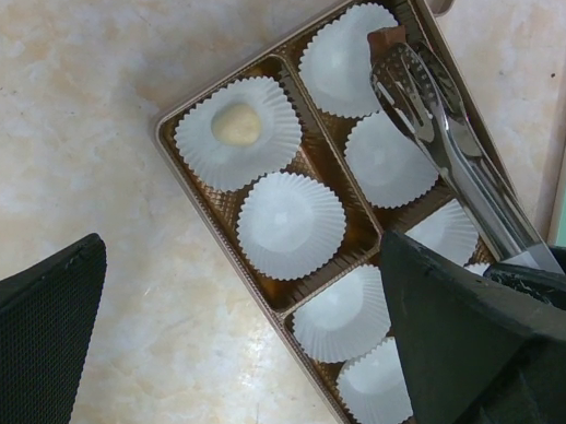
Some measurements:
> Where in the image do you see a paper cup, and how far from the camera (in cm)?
(333, 63), 34.2 centimetres
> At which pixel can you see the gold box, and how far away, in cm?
(217, 202), 32.8 centimetres
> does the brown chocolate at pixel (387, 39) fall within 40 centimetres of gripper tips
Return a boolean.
True
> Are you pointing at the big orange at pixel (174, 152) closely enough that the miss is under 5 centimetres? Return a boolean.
Not in this picture
